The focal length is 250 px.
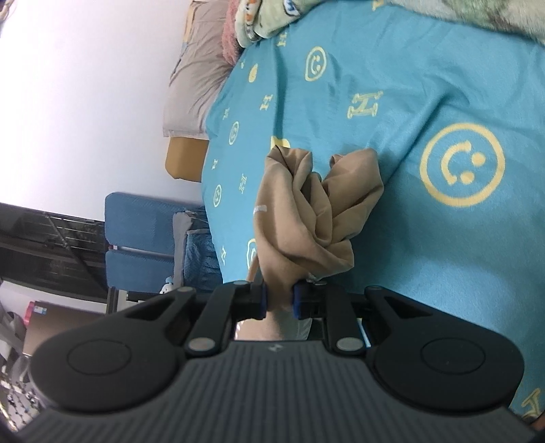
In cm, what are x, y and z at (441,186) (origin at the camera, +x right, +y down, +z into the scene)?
(13.1, -2.1, 17.1)

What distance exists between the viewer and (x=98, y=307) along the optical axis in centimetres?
169.2

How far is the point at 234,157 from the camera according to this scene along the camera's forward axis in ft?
2.238

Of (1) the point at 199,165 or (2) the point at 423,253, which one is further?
(1) the point at 199,165

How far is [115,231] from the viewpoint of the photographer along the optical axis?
133.6cm

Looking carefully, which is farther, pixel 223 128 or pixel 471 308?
pixel 223 128

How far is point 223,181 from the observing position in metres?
0.744

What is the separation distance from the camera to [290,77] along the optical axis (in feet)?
1.598

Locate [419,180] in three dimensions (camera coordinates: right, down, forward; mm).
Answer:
(121, -28, 192)

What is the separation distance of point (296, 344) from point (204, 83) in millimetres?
1096

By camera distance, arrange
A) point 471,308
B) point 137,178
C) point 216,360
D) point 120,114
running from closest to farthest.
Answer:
point 216,360
point 471,308
point 120,114
point 137,178

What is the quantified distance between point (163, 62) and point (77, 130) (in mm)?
602

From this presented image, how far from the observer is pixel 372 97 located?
27.2 cm

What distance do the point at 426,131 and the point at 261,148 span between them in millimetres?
378

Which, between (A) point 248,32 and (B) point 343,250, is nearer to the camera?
(B) point 343,250

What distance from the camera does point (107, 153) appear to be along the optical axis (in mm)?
1141

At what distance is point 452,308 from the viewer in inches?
5.70

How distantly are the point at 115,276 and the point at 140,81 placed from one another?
1.270 metres

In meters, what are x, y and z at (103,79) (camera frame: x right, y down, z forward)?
(-0.890, -0.680, 0.930)

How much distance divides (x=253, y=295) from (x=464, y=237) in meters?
0.154

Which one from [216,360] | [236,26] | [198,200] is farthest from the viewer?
[198,200]

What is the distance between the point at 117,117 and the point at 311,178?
52.66 inches

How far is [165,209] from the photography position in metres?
1.389
